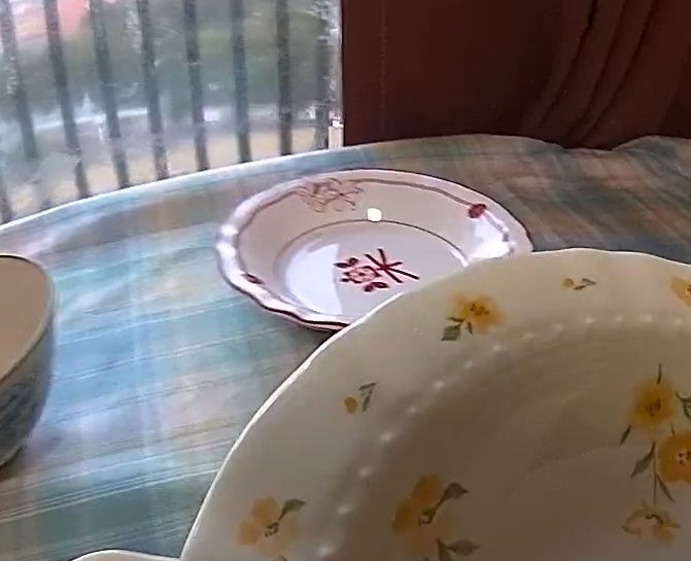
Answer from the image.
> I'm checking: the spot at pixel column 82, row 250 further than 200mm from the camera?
yep
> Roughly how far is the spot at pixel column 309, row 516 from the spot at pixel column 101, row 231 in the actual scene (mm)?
Roughly 366mm.
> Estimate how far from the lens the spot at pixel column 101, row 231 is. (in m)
Close to 0.416m.
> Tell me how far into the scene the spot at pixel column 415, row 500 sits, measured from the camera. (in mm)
Roughly 109mm.
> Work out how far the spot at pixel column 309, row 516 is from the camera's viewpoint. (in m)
Looks like 0.097m.
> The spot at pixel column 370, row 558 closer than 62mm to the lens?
nope
